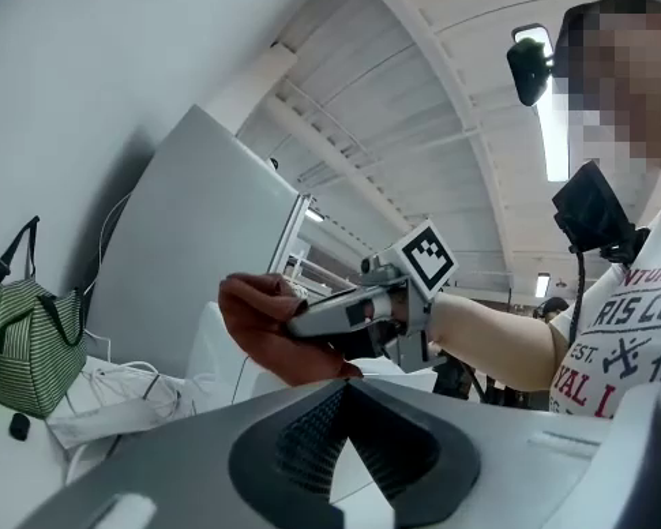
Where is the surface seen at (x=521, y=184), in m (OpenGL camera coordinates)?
(2.120, 0.951, -1.723)

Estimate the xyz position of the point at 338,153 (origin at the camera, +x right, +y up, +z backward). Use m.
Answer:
(0.090, 1.390, -2.422)

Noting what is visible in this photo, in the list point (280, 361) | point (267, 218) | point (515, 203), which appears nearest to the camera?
point (280, 361)

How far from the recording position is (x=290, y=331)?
19.4 cm

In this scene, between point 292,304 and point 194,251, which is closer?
point 292,304

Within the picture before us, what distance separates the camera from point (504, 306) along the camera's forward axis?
351.1 centimetres

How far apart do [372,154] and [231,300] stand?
2.612 m

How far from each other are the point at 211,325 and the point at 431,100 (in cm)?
218.0

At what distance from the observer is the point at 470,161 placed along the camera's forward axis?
1.837 m

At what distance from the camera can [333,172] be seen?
2.870 meters

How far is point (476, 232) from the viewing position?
2.880 metres

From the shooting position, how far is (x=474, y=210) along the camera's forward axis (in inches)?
97.25

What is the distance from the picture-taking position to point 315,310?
194 millimetres

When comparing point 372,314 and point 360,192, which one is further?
point 360,192

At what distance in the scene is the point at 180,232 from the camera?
1.730 ft

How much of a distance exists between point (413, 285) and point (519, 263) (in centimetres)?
447.2

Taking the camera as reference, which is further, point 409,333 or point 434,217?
point 434,217

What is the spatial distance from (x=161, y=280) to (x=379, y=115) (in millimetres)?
2217

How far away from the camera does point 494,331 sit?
189mm

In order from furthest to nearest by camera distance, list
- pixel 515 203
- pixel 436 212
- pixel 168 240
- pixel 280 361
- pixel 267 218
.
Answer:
pixel 436 212 → pixel 515 203 → pixel 267 218 → pixel 168 240 → pixel 280 361

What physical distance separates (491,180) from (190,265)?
8.288 ft

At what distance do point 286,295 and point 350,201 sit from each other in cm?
342.7

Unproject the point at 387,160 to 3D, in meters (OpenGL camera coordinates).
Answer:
(0.618, 1.164, -2.115)
